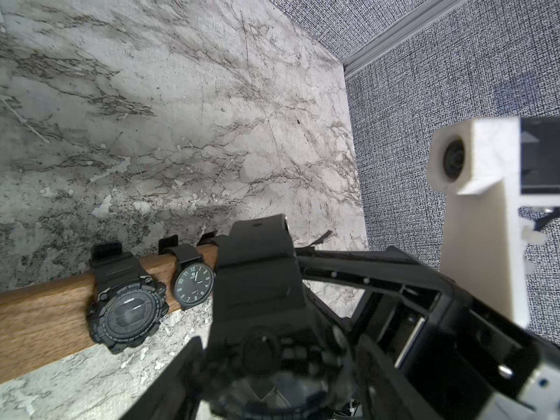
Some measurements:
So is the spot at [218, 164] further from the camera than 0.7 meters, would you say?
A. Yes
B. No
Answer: B. No
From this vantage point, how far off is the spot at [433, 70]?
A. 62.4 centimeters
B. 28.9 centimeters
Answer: A. 62.4 centimeters
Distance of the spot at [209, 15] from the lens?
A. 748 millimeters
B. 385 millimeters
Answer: B. 385 millimeters
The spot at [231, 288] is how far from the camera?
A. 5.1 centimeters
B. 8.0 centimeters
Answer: B. 8.0 centimeters
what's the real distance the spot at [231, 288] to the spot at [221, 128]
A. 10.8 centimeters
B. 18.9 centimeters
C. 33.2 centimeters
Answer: C. 33.2 centimeters
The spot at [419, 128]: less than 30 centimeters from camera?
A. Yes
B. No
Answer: B. No
